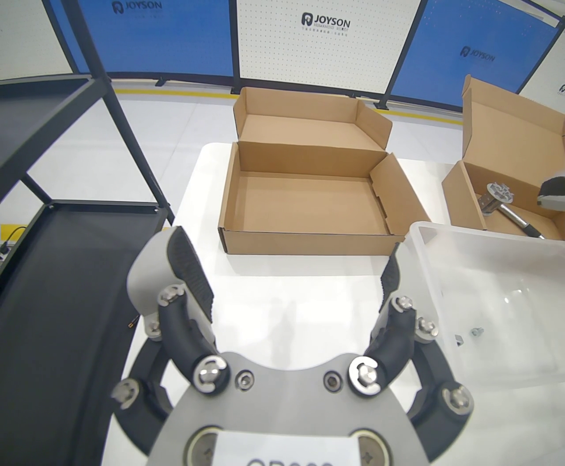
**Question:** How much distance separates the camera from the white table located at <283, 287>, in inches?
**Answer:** 12.4 in

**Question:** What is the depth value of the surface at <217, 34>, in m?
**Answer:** 1.524 m

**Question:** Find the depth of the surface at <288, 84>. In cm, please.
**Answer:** 182.3 cm

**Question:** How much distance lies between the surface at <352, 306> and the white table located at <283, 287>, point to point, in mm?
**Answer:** 104 mm

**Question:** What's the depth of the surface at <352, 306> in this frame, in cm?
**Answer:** 30.7 cm

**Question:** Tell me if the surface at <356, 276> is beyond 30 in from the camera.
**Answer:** nope

